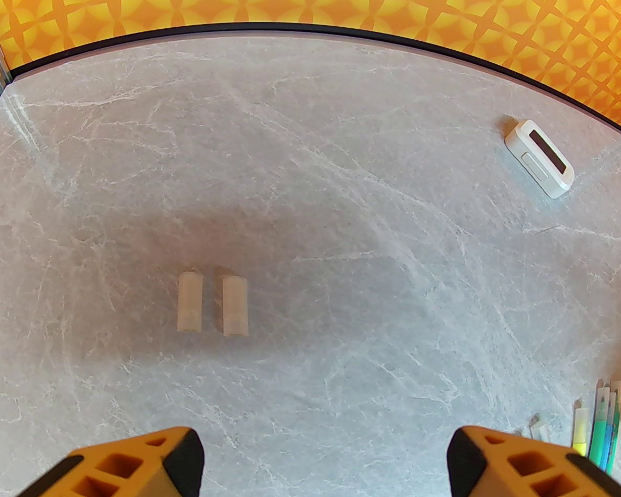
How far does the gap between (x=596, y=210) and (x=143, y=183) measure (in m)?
0.499

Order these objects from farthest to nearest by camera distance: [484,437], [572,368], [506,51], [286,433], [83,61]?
[506,51]
[83,61]
[572,368]
[286,433]
[484,437]

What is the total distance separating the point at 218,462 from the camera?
0.180m

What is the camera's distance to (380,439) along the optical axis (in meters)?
0.200

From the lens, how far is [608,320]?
270mm

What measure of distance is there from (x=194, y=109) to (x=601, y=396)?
0.484 m

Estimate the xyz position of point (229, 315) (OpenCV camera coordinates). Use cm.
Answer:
(-5.1, 4.2, 21.6)

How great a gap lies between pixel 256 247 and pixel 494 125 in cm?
29.6

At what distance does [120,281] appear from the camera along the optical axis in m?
0.211

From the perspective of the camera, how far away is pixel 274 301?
0.736ft

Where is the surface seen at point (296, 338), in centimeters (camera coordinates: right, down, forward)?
(-0.9, 5.7, 21.8)

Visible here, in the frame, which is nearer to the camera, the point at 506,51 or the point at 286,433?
the point at 286,433

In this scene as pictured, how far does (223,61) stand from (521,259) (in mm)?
338

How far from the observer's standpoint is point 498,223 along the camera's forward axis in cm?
28.2

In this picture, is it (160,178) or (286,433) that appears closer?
(286,433)

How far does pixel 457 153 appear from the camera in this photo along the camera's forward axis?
0.304 m

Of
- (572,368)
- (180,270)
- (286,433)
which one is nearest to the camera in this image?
(286,433)

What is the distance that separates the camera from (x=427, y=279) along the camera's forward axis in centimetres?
24.9

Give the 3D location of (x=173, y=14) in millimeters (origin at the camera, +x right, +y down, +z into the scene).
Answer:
(-160, -276, 311)

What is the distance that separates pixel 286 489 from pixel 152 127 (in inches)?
11.44

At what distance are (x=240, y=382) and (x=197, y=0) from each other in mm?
388

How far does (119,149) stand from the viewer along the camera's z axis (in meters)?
0.248

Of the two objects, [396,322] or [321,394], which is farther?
[396,322]
